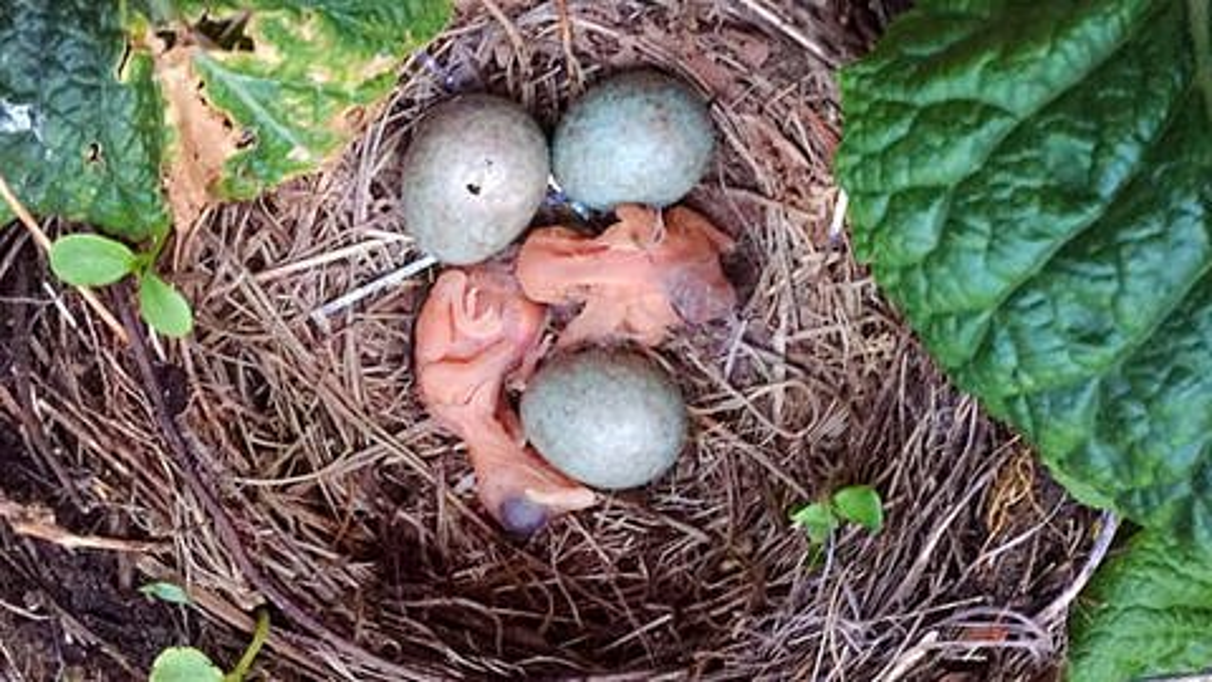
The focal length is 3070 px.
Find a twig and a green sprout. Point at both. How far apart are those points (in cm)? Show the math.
Twig: pixel (316, 261), depth ≈ 54.1 cm
Green sprout: pixel (842, 511), depth ≈ 52.5 cm
Gap in the image plane ≈ 10.1 cm
Depth gap = 54.1 − 52.5 = 1.6 cm
Straight-line distance = √(gap in the image plane² + depth gap²) = √(10.1² + 1.6²) = 10.2 cm
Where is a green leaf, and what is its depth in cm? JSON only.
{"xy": [89, 261], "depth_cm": 50.1}
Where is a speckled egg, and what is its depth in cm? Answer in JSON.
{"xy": [473, 178], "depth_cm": 52.1}
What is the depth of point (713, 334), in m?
0.552
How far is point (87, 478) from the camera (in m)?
0.527
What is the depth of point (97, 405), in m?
0.526
